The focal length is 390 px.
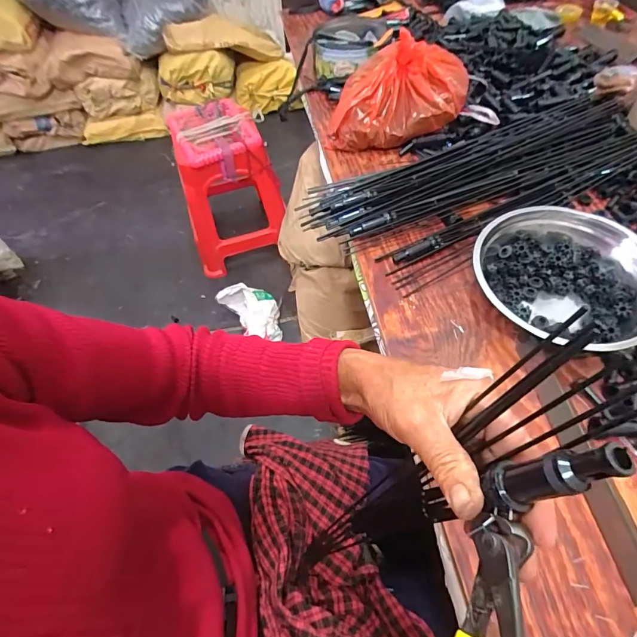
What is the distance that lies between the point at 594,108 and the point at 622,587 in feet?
2.403

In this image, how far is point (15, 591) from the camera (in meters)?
0.186

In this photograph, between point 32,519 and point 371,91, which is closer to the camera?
point 32,519

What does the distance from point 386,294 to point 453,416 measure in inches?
12.85

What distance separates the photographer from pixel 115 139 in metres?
2.236

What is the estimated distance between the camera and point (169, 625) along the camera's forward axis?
305 mm

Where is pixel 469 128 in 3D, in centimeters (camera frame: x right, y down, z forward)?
(27.7, -34.8, 70.9)

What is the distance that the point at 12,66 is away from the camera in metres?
1.856

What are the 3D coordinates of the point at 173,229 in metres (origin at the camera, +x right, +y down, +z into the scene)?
(-0.696, -0.426, 1.861)

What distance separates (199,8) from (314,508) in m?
2.373

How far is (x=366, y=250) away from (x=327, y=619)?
48.4 cm

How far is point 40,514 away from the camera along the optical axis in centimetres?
20.4

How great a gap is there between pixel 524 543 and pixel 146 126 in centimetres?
256.7

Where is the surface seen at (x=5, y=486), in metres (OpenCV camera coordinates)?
(-0.158, 0.085, 0.195)

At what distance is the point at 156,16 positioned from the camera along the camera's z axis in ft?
6.213

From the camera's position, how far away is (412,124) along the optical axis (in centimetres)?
71.5

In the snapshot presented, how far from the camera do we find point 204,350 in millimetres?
368

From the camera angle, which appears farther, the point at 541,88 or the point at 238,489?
the point at 541,88

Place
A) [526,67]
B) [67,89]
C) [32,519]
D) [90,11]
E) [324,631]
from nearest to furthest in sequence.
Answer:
[32,519] < [324,631] < [526,67] < [90,11] < [67,89]

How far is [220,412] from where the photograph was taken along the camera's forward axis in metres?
0.398

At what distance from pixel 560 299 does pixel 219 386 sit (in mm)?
463

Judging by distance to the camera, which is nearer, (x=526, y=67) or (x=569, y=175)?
(x=569, y=175)

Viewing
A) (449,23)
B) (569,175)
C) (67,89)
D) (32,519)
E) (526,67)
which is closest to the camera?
(32,519)
